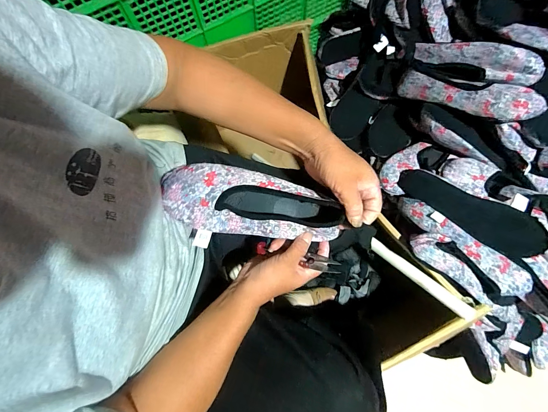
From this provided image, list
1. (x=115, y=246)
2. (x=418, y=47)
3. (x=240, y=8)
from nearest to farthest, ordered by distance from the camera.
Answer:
(x=115, y=246) → (x=418, y=47) → (x=240, y=8)

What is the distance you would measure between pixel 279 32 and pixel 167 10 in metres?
0.25

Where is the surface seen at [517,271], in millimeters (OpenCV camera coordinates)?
(425, 113, 513)

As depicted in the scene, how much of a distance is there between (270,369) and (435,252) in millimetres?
355

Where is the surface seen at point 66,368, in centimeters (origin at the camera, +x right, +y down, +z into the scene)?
(-17.2, 13.4, 24.0)

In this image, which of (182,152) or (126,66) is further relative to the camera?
(182,152)

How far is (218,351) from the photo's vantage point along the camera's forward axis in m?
0.36

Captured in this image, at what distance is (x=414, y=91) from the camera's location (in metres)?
0.62

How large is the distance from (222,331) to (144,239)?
15.1 cm

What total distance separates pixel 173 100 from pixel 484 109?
1.795 feet

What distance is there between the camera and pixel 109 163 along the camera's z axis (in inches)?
11.55

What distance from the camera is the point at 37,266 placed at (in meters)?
0.21

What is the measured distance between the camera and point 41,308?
221 mm

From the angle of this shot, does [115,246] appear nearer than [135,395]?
Yes

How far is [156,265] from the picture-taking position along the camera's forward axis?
0.35 metres

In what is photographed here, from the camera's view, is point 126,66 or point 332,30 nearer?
point 126,66

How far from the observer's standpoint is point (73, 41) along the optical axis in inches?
9.72

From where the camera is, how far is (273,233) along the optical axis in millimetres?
401

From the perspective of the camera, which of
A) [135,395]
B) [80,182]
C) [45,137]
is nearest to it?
[45,137]

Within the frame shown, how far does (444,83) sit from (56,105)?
2.109ft

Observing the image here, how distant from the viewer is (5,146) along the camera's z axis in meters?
0.20

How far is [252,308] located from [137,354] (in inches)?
5.57

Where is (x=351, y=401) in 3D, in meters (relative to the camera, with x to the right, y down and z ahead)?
(0.090, 0.227, 0.343)
